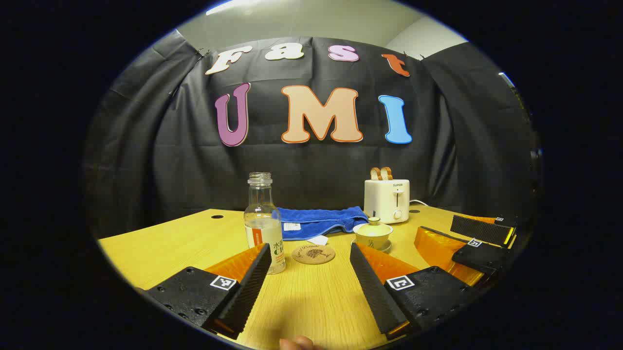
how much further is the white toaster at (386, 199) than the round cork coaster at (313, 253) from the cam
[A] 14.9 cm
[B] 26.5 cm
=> A
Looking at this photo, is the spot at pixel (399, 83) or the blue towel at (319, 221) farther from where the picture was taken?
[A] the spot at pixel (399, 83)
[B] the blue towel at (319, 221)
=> A
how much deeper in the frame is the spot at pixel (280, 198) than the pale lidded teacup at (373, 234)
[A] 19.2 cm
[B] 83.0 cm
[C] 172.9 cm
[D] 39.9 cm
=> D
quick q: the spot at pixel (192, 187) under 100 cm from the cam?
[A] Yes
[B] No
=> A
